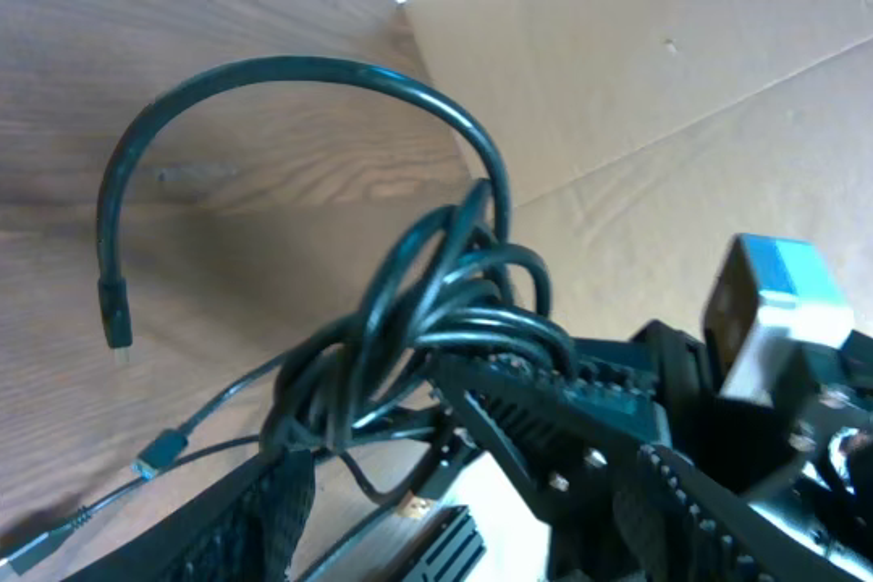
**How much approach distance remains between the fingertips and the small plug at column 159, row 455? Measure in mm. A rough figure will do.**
213

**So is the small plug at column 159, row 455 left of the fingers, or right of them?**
left

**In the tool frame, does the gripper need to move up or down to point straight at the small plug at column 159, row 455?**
down

